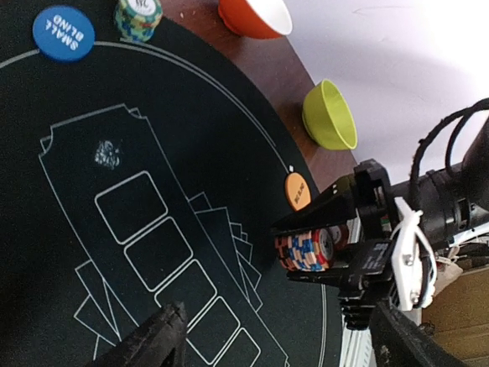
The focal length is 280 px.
Of the orange round button seen at (297,190) and the green bowl seen at (327,115), the object with the larger distance to the gripper's fingertips is the green bowl.
Left/right direction to push the blue button seen at (64,33) to the green bowl seen at (327,115): right.
versus the blue button seen at (64,33), the green bowl seen at (327,115) in camera depth: farther
The blue button seen at (64,33) is the target; the vertical direction the green bowl seen at (327,115) needs to travel in the image is up.
